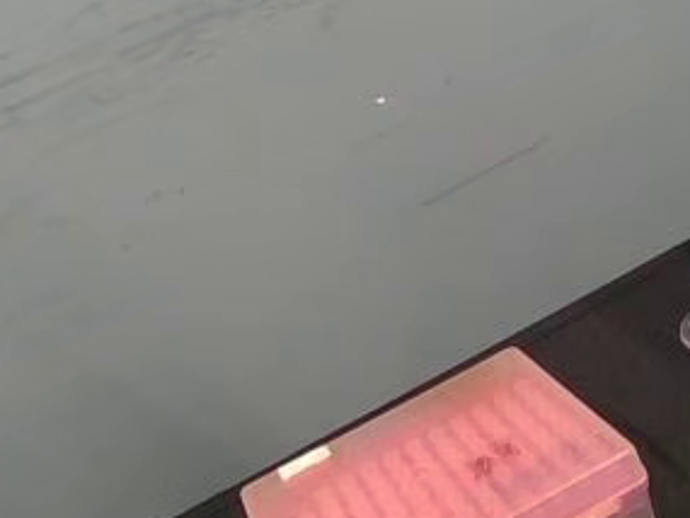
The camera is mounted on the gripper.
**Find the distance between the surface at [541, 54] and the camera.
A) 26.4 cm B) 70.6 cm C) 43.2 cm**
B) 70.6 cm

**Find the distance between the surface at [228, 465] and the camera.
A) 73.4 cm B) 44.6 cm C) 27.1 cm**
A) 73.4 cm

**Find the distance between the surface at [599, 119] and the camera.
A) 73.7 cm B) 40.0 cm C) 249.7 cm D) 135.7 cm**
A) 73.7 cm

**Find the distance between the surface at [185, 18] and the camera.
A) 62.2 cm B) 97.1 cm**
A) 62.2 cm

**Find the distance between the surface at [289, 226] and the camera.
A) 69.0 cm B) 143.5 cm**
A) 69.0 cm

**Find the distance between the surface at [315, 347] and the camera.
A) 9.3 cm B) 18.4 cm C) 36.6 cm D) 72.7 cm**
D) 72.7 cm

